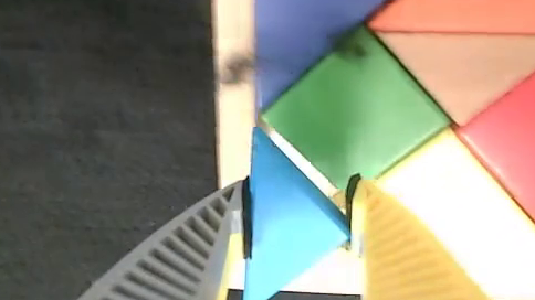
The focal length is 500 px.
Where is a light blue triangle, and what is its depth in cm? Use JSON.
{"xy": [283, 232], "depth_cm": 11.7}
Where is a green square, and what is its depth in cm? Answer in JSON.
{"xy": [354, 115], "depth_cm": 13.0}
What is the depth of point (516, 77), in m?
0.127
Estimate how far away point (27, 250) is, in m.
0.162
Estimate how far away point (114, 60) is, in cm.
13.3
